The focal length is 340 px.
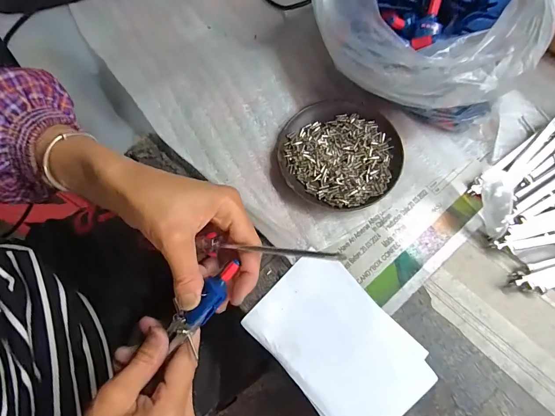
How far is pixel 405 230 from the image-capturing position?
0.32 meters

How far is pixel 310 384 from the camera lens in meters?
0.28

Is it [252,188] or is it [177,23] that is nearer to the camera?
[252,188]

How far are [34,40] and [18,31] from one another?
0.86 inches

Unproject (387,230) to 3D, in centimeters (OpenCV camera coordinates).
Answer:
(10.3, 2.1, 32.3)

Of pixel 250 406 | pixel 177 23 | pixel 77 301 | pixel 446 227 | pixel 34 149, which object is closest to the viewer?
pixel 34 149

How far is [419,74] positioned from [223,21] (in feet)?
0.84

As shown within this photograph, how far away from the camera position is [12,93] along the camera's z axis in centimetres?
26.9

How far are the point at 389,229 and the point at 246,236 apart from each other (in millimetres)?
146

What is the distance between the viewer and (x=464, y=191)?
0.33m

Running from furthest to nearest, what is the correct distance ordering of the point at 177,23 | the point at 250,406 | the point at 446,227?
1. the point at 250,406
2. the point at 177,23
3. the point at 446,227

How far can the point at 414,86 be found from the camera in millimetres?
305

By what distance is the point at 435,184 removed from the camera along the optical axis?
336mm

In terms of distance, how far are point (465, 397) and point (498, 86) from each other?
10.24 inches

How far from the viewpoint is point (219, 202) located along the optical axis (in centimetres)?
25.2

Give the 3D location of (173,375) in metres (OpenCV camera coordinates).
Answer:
(-0.072, 0.115, 0.237)

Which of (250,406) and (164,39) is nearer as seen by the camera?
(164,39)

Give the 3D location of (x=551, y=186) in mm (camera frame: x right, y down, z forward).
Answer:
(251, -20, 315)

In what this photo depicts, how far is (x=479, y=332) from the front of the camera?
289 mm

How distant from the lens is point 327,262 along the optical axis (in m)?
0.31

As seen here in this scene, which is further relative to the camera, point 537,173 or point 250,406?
point 250,406

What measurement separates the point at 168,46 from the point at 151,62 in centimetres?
3.4

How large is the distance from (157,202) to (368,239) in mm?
191
